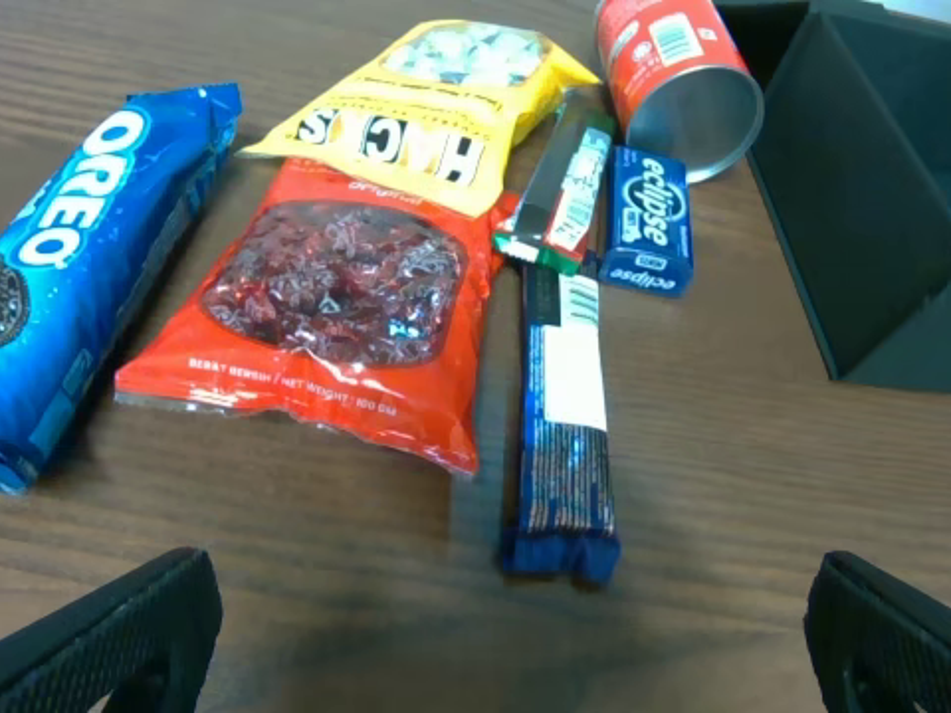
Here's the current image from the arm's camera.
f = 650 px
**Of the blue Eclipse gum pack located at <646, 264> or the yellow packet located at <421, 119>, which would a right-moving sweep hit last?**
the blue Eclipse gum pack

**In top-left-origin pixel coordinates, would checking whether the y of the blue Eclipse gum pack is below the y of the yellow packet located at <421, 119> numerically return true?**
no

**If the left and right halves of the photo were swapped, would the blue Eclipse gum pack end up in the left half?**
yes

